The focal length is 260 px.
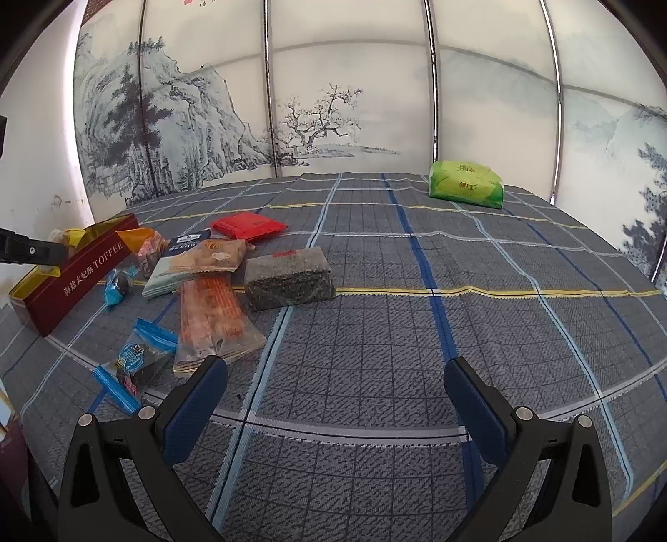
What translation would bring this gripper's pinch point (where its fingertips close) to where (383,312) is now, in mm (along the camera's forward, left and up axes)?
(37, -31, 17)

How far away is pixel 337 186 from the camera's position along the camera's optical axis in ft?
1.594

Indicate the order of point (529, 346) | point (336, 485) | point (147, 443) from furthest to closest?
point (529, 346) → point (336, 485) → point (147, 443)

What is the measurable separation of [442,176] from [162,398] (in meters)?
0.454

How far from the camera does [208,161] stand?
72.2cm

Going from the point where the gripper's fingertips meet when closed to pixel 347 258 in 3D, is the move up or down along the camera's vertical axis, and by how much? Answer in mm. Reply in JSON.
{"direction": "up", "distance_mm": 58}

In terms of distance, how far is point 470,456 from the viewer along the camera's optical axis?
8.1 centimetres

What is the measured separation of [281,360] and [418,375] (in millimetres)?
75

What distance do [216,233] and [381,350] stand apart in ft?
0.897

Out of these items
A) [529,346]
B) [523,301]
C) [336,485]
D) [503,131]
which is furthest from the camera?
[503,131]

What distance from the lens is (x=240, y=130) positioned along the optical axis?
67.1 centimetres

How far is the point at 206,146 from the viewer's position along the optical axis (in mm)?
693

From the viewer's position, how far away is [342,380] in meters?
0.124

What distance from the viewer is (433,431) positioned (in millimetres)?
95

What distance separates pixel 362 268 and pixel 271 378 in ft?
0.407

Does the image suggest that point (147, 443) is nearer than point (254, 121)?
Yes

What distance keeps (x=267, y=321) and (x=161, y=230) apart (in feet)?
1.104

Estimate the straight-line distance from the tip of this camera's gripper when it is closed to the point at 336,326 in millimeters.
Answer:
31

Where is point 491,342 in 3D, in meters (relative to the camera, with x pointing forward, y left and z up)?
(0.134, -0.097, -0.037)

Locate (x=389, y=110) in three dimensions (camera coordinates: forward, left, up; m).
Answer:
(0.606, -0.157, 0.494)

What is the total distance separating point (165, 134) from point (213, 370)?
956mm

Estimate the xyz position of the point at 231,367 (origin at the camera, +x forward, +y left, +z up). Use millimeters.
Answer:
(133, 58, -48)

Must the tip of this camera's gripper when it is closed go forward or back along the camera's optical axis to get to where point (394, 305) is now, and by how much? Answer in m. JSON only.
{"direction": "forward", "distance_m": 0.043}

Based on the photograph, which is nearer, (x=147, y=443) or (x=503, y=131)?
(x=147, y=443)

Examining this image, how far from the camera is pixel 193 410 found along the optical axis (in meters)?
0.071

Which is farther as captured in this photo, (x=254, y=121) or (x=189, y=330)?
(x=254, y=121)

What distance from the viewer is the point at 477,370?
0.121 metres
